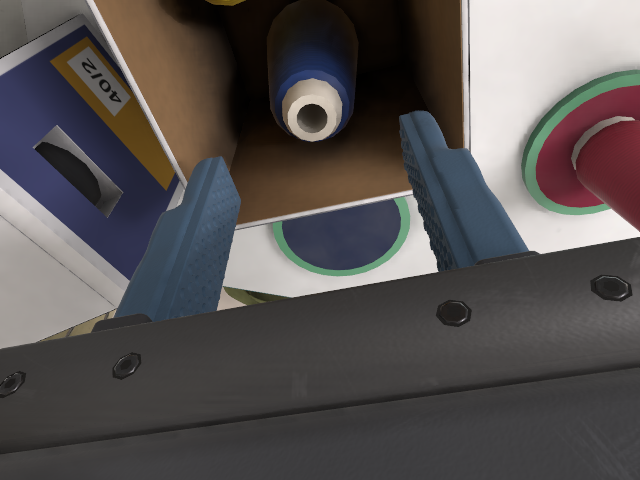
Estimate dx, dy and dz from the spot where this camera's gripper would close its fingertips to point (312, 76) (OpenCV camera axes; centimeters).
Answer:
(-0.1, -4.4, 3.6)

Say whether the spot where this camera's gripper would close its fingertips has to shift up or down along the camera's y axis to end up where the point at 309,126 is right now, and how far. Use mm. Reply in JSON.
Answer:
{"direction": "up", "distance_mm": 25}

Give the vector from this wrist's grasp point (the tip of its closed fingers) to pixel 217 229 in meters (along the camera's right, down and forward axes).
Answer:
(-0.030, 0.025, -0.020)

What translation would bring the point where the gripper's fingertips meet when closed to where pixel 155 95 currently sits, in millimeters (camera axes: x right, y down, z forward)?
(-60, -26, 9)

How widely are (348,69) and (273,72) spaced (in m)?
0.036

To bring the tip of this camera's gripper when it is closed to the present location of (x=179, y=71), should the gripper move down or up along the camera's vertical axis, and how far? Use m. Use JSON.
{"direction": "up", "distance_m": 0.046}

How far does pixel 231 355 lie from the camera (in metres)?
0.063

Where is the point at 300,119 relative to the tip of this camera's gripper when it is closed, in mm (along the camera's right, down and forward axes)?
(-7, -29, 52)

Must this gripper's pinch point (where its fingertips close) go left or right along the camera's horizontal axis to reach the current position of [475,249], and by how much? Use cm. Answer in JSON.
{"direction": "right", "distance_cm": 3.3}

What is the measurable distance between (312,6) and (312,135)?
0.095 metres

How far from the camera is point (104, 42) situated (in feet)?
0.908

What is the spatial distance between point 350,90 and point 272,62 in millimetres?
47

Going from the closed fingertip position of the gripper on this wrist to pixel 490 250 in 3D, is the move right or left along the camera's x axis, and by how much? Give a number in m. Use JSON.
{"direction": "right", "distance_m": 0.035}

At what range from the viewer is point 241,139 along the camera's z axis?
255 millimetres

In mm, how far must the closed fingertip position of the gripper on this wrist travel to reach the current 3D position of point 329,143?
78

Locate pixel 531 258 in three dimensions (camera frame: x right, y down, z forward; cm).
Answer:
(3.2, 0.3, 6.4)

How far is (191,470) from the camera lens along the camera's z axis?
5.0 cm

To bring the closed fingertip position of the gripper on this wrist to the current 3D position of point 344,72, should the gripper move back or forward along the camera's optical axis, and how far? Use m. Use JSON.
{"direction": "forward", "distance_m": 0.044}

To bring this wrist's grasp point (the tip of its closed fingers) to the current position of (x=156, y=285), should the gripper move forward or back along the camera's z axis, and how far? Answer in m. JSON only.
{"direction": "back", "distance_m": 0.050}

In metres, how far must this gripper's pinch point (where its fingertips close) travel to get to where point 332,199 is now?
0.037
